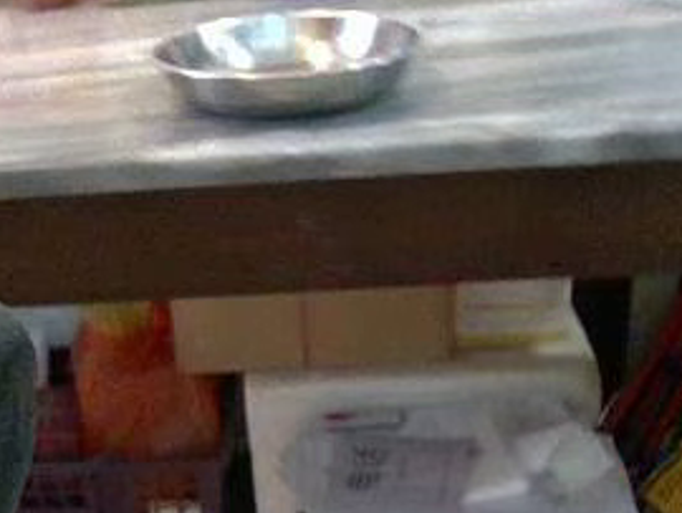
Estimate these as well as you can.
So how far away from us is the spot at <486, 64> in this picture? It's 0.640 m away.
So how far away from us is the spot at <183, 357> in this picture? It's 1.120 m away.
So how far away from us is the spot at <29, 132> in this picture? It's 0.567 m away.
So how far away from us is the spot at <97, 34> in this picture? It's 0.807 m away.
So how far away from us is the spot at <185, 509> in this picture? It's 1.200 m away.
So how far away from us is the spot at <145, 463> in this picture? It's 1.171 m away.
